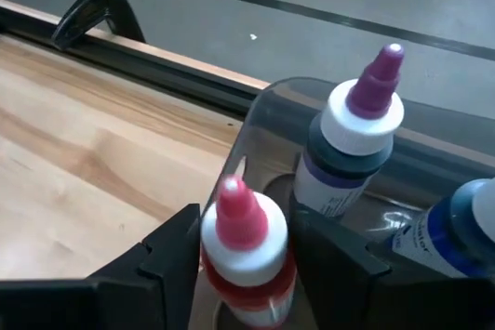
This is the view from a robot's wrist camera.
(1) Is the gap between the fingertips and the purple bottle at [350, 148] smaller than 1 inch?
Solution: no
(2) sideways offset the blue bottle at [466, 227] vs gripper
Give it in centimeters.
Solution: right by 7.5 centimeters
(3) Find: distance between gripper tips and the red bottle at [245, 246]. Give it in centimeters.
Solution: 2.4 centimeters
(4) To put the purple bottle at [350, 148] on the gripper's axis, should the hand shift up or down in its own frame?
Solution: up
